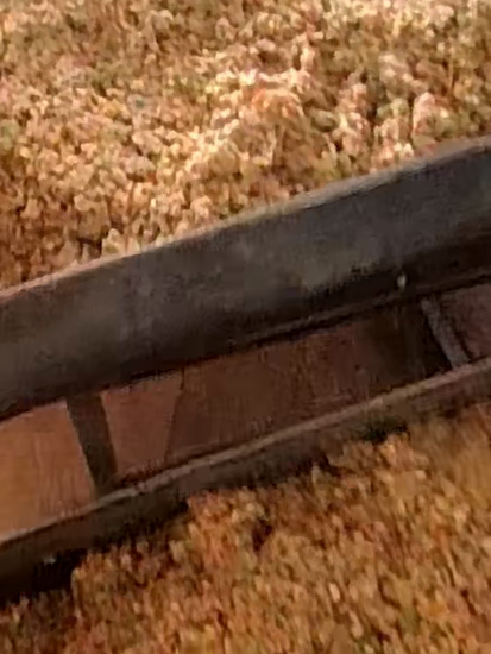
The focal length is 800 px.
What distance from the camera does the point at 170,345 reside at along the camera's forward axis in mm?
746

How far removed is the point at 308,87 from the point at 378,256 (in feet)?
0.582

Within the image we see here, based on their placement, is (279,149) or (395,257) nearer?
(279,149)

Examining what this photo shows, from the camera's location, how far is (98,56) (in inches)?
29.10

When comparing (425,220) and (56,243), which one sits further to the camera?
(425,220)

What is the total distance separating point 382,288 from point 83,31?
396mm

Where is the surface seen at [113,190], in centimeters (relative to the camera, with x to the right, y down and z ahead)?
(-11.2, -11.7, 66.2)

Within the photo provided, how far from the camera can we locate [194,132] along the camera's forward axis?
699 millimetres

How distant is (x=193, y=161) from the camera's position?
0.672 m

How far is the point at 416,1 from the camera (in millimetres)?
773

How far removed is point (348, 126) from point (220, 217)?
0.557 feet

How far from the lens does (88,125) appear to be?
69.1cm

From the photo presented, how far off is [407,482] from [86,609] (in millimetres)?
284

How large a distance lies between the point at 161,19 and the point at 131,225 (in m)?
0.240

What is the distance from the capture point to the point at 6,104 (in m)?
0.690

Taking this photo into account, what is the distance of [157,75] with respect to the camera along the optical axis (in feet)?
2.406

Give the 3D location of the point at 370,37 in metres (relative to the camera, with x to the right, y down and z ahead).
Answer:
(0.123, -0.284, 0.753)

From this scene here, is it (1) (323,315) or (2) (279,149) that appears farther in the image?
(1) (323,315)

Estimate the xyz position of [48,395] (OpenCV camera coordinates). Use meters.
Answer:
(-0.182, 0.059, 0.742)

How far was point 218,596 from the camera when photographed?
66.5cm

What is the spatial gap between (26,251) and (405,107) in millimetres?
373
